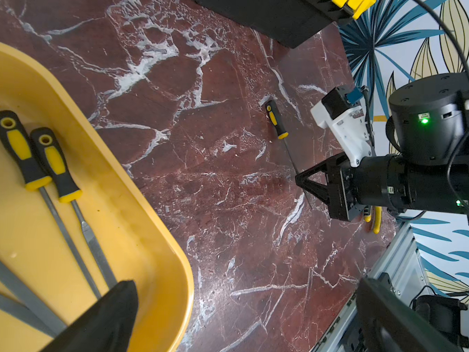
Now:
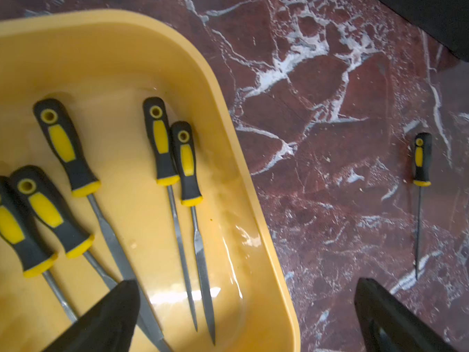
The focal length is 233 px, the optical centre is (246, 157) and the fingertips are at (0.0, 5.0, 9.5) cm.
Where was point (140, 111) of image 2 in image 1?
out of view
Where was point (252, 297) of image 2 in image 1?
[156, 266]
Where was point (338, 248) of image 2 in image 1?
[229, 205]
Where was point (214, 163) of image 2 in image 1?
[85, 158]
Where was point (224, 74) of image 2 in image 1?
[81, 83]
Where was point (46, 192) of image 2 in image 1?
out of view
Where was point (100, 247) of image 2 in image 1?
out of view
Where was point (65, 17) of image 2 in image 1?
out of view
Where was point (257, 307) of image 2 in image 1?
[162, 272]
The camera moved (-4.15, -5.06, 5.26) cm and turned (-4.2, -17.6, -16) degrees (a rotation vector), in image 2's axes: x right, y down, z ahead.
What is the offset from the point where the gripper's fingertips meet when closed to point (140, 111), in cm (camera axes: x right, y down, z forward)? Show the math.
Same point in image 1: out of view, so can't triangulate
Depth ≈ 17.6 cm
Right of the camera ≈ -8.1 cm
Down from the camera ≈ -3.3 cm
Offset = (right, down, depth) - fingertips = (-8.1, -3.3, 17.6) - (0.0, 5.0, 9.5) = (-8.1, -8.3, 8.1) cm
Between the fingers? no
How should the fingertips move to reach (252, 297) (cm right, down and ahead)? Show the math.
Same point in image 1: (156, 266)
Lens distortion: small
Without the rotation = (156, 266) rotated by (4.2, 17.6, 16) degrees = (211, 222)
Parallax in y = 222 - 297 = -75 px
Pixels from centre = 222 - 157 = 65 px
Depth = (focal length · move down - pixels from centre · move ahead) / parallax = (233 · (-5.06) - 65 · 5.26) / (-75) = (-1178.98 - 341.9) / (-75) = -1520.88 / (-75) = 20.3 cm
Right of the camera ≈ 0.5 cm
Down from the camera ≈ 11.5 cm
Offset = (right, down, depth) - fingertips = (0.5, 11.5, 20.3) - (0.0, 5.0, 9.5) = (0.5, 6.5, 10.8) cm
Between the fingers? no
